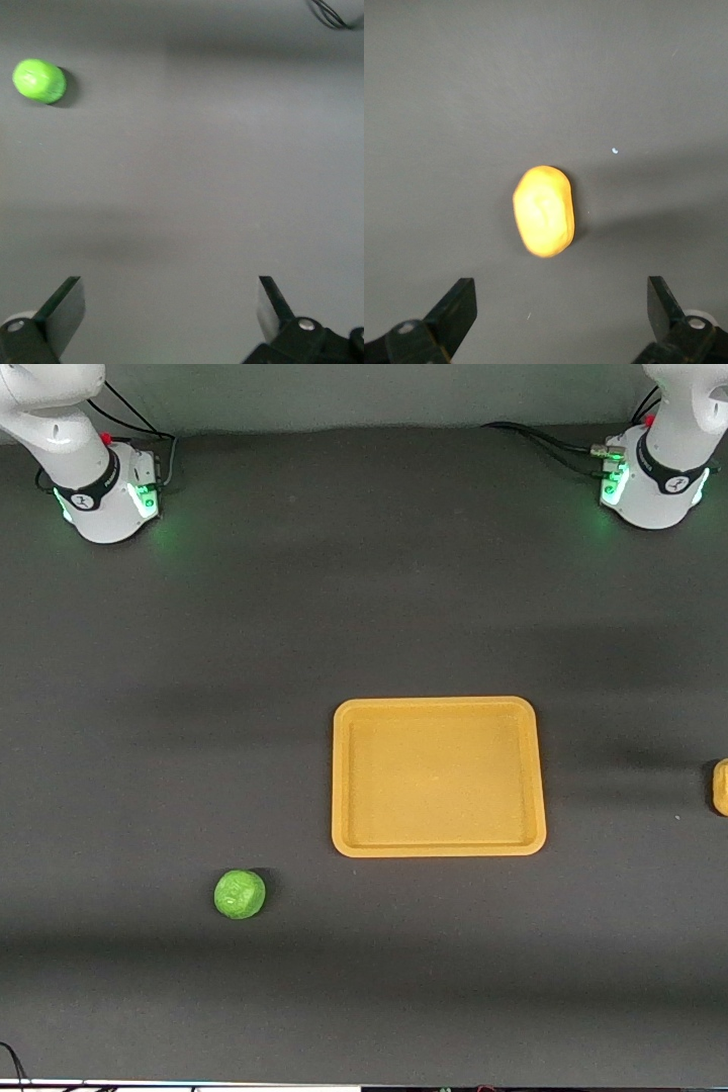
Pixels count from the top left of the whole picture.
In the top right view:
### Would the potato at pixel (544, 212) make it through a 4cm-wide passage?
no

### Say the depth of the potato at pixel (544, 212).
~28cm

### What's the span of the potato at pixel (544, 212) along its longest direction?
~9cm

